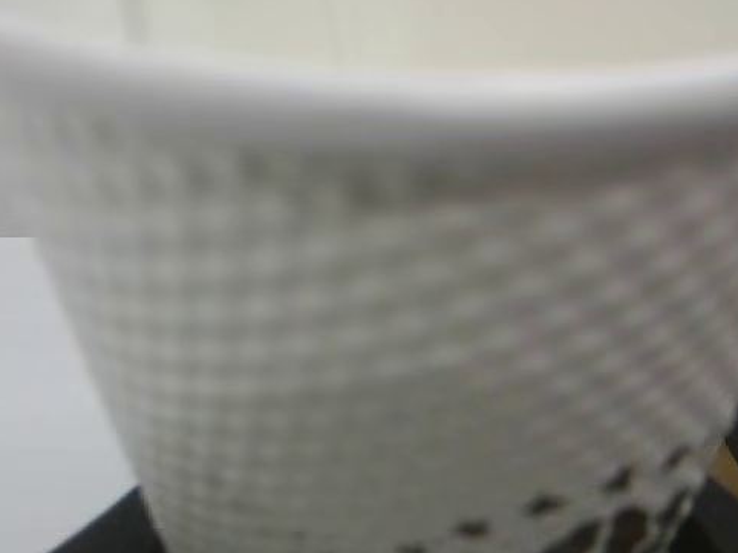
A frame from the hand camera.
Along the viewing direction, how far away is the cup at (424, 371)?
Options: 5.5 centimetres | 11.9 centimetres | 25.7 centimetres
5.5 centimetres
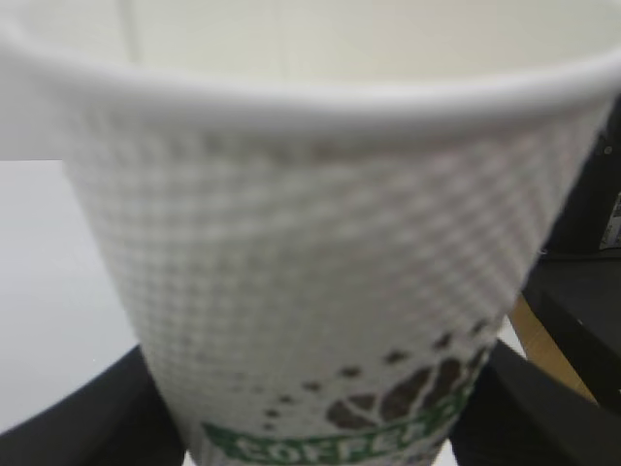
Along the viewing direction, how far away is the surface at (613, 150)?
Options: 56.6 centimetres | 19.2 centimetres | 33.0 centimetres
33.0 centimetres
